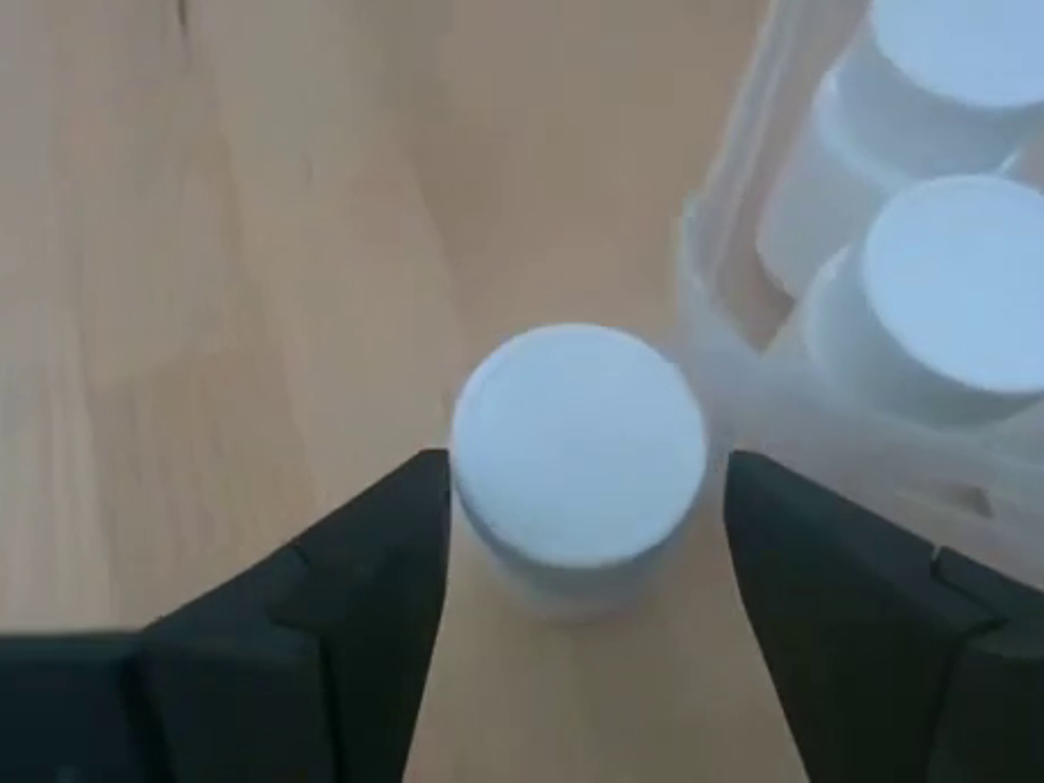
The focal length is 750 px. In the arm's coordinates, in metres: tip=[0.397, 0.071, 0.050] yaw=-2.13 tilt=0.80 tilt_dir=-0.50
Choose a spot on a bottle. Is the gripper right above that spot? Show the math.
Bottle: pixel (962, 65)
Where the gripper would land: (599, 498)
Error right in the picture ≈ 0.064 m
Error up in the picture ≈ 0.071 m
Picture right, in the arm's axes = (cos(yaw), sin(yaw)) = (cos(-2.13), sin(-2.13)) = (-0.531, -0.848)
Picture up, in the arm's axes = (-sin(yaw), cos(yaw)) = (0.848, -0.531)
Move = error right × picture right + error up × picture up = 0.064 × (-0.531, -0.848) + 0.071 × (0.848, -0.531) = (0.026, -0.092) m
Goal = tip + move = (0.397, 0.071) + (0.026, -0.092) = (0.423, -0.021) m
Length of the move = √(0.026² + (-0.092)²) = 0.096 m
Lined up (within 0.02 m)? 0.096 ≥ 0.02, so no
